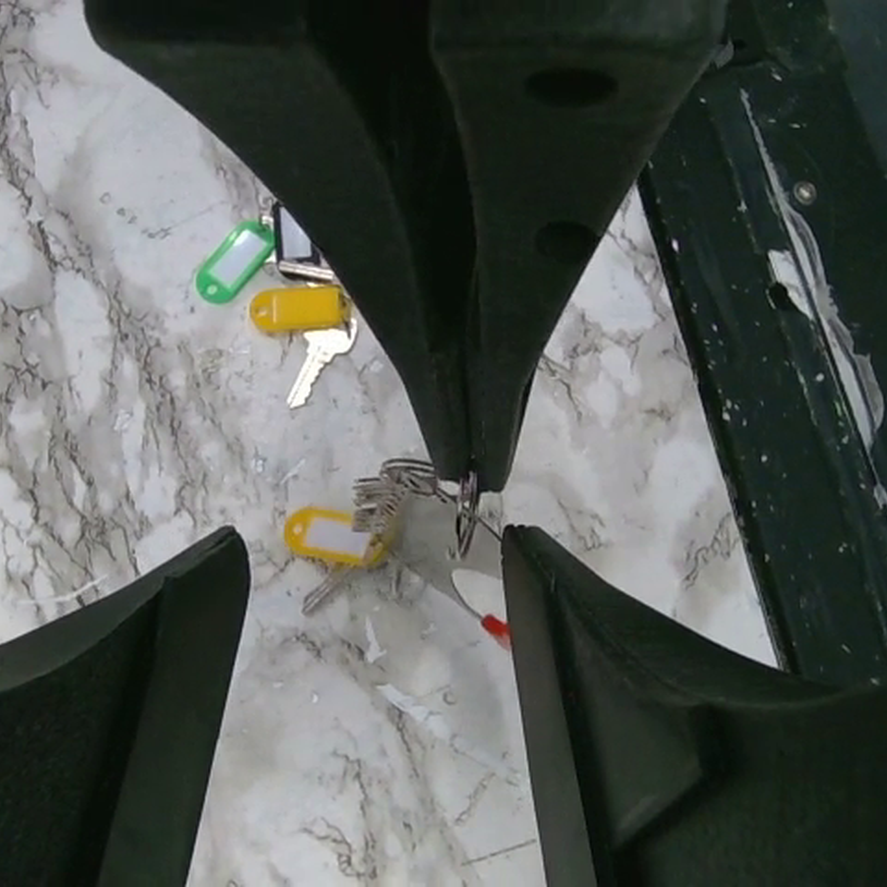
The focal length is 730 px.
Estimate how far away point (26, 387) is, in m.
0.34
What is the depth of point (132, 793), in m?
0.09
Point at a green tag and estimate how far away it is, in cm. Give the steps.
Position in the image: (248, 244)
Endpoints: (203, 298), (266, 227)
Apparent span = √((266 − 203)² + (298 − 227)²) = 95 px
True span ≈ 4.8 cm
Depth = focal length × true span ÷ apparent span = 730 × 4.8 ÷ 95 = 36.9 cm
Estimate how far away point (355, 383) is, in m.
0.35
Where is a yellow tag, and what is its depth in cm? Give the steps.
Position in the image: (322, 534)
Endpoints: (284, 529), (385, 545)
Apparent span = √((385 − 284)² + (545 − 529)²) = 102 px
True span ≈ 4.7 cm
Depth = focal length × true span ÷ apparent span = 730 × 4.7 ÷ 102 = 33.6 cm
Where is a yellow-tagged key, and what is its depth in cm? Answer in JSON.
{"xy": [294, 309], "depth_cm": 35.0}
